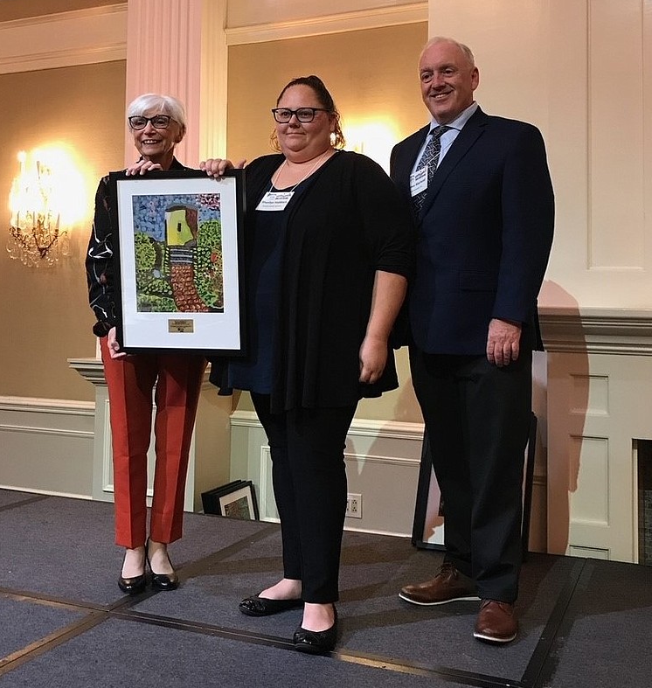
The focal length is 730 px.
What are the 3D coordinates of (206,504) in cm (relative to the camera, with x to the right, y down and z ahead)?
(-55, 74, 334)

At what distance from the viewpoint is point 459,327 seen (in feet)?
5.72

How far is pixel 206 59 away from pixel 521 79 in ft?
5.50

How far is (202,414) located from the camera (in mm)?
3491

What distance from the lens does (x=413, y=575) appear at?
2.26 m

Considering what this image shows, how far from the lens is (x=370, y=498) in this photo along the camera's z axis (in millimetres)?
3501

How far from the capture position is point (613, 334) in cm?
244

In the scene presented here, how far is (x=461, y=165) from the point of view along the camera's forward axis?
5.80 ft

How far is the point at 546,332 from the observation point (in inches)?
99.0

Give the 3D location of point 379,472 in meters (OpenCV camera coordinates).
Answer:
(0.26, 0.62, 3.49)

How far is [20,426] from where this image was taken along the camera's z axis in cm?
423

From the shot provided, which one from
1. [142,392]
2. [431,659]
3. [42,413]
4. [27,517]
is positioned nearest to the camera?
[431,659]

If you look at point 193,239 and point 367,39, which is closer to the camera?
point 193,239

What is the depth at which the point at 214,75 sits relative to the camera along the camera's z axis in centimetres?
367

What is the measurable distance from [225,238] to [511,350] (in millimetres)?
728

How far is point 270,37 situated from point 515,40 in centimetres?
152

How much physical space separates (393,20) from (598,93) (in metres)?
1.33

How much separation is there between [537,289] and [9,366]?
351 cm

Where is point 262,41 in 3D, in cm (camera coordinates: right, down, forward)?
(-33, -157, 377)

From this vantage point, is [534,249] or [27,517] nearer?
[534,249]

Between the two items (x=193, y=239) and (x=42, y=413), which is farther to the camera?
(x=42, y=413)

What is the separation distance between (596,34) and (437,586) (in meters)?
1.96

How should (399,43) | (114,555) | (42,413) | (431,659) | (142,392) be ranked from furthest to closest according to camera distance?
1. (42,413)
2. (399,43)
3. (114,555)
4. (142,392)
5. (431,659)
